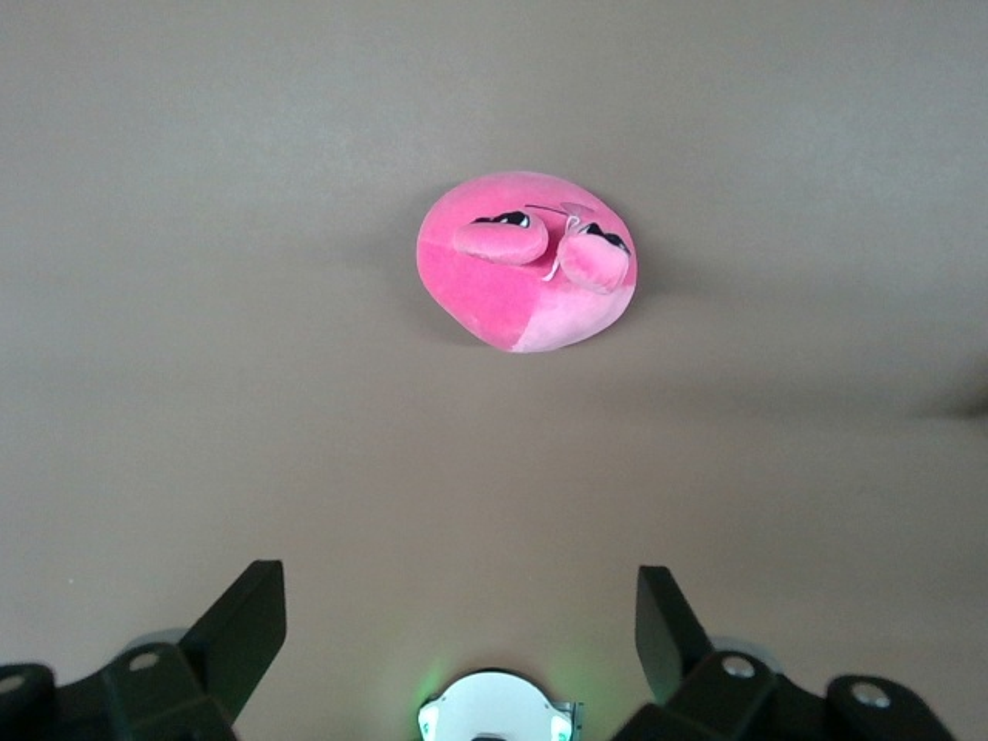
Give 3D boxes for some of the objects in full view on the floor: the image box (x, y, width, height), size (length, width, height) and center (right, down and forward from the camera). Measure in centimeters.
1. pink plush toy: [417, 171, 221, 181]; [16.4, 13.8, 18.3]; [2.2, -8.6, 47.8] cm

